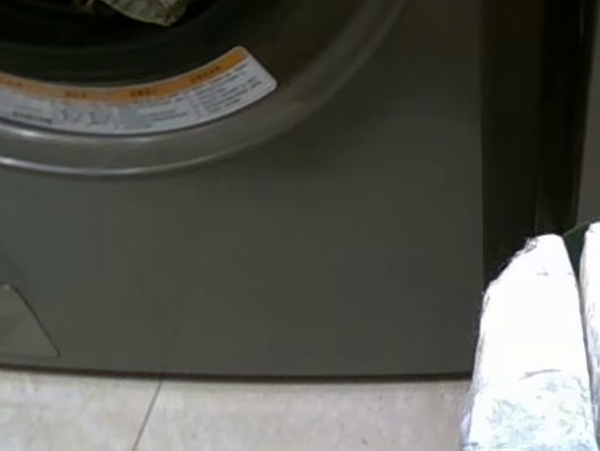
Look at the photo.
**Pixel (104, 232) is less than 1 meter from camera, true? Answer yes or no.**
yes

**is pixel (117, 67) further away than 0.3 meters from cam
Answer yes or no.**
yes

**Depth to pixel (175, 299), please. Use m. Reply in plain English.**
The camera is 0.818 meters from pixel (175, 299).

